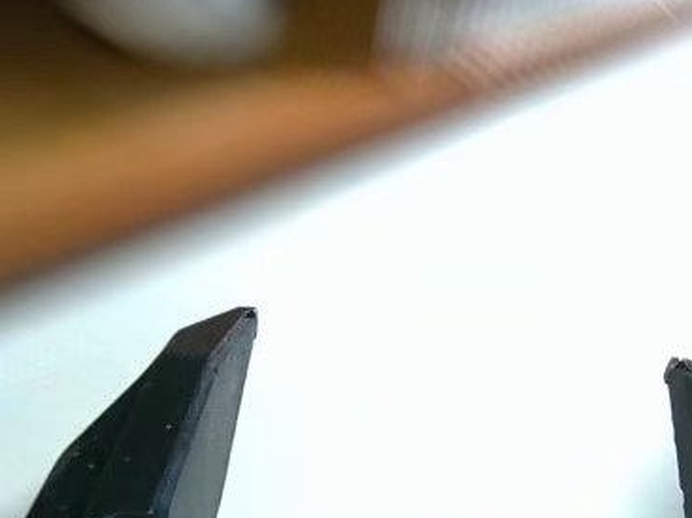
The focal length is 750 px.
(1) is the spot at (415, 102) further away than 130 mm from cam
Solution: yep
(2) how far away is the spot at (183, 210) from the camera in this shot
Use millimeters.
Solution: approx. 181 mm
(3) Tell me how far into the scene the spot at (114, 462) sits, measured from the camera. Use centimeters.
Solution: approx. 7.4 cm
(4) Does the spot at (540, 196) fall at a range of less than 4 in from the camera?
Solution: nope
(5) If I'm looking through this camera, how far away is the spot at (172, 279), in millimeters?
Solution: approx. 166 mm
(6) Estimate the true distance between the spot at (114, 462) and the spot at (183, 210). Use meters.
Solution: approx. 0.113 m
